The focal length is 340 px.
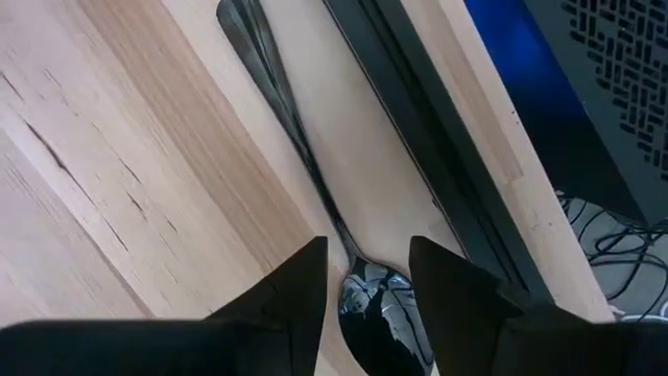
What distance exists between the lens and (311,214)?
14.6 centimetres

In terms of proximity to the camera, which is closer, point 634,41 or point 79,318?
point 79,318

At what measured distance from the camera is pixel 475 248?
13.1 cm

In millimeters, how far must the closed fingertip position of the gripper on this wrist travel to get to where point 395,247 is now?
42

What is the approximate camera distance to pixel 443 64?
13.0cm

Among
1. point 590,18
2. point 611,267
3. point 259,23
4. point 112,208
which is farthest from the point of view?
point 611,267

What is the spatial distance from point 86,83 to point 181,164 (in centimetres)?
4.9

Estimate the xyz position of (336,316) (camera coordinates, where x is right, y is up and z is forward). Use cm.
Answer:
(0.0, -5.9, 15.8)

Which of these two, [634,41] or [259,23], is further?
[634,41]

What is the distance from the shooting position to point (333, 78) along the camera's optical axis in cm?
13.2

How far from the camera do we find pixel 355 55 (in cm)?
13.0

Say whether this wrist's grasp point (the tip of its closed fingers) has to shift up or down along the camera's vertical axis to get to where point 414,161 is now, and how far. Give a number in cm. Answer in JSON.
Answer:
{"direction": "up", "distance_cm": 3.0}

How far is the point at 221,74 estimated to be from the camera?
5.24 inches

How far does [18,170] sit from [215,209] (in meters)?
0.087

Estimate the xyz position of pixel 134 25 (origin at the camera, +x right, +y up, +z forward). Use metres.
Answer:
(-0.078, 0.064, 0.130)

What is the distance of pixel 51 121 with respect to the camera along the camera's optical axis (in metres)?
0.140

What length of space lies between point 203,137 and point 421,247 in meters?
0.098

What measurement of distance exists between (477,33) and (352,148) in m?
0.064

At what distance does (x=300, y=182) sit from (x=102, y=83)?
8.9cm

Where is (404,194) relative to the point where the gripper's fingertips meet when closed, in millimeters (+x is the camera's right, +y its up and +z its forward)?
(18, 16, 33)

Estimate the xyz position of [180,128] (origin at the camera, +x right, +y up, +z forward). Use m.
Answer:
(-0.064, 0.025, 0.139)

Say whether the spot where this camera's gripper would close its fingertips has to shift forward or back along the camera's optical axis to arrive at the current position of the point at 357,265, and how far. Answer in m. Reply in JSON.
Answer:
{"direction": "forward", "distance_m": 0.042}

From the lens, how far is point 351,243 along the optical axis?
148 millimetres

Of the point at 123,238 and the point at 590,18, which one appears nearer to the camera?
the point at 123,238

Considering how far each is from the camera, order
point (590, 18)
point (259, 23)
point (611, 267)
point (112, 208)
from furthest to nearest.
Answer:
point (611, 267), point (590, 18), point (112, 208), point (259, 23)

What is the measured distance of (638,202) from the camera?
0.354 meters

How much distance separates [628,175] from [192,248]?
42.1cm
